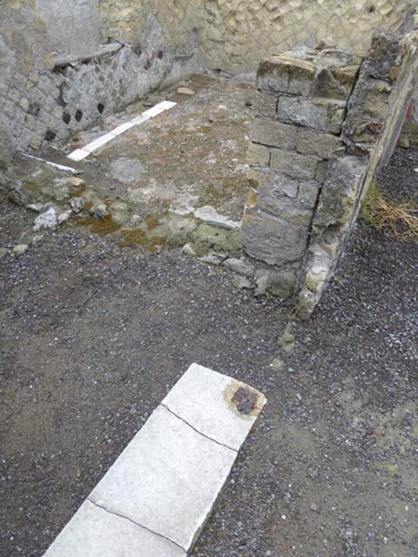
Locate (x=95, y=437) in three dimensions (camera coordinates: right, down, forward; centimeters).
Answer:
(-70, 98, 267)

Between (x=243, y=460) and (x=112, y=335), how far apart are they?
135 cm

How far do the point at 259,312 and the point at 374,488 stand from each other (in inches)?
57.6

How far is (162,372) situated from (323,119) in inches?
79.1

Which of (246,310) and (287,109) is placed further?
(246,310)

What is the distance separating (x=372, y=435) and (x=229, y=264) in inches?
70.0

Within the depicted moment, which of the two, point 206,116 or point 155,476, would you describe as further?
point 206,116

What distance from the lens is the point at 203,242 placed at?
407 centimetres

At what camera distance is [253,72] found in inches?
305

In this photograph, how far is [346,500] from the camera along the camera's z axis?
2408 mm

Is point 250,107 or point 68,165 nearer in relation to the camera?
point 68,165

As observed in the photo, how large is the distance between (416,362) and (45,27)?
5.25 m

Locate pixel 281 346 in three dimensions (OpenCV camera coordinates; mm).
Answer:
(540, 502, 3186)

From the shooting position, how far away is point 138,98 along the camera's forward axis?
685 cm

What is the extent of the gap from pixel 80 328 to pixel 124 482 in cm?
130

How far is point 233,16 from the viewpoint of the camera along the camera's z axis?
7.32m

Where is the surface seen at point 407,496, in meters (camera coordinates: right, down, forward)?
(1.12, 1.23, 2.42)

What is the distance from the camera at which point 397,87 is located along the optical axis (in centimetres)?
313

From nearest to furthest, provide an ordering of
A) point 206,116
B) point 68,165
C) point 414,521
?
1. point 414,521
2. point 68,165
3. point 206,116

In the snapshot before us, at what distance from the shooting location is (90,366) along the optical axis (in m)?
3.06

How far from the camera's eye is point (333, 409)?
282 centimetres

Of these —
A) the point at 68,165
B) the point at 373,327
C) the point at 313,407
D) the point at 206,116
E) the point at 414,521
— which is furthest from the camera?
the point at 206,116

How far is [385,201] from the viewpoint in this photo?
4656mm
